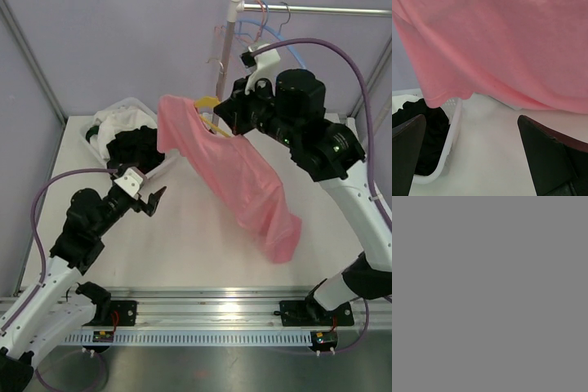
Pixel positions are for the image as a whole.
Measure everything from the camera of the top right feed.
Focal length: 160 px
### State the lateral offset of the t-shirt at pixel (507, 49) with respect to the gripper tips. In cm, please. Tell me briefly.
For the t-shirt at pixel (507, 49): 5.1 cm right.

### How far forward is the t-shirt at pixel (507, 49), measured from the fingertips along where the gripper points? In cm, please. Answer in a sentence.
It's 14.0 cm.

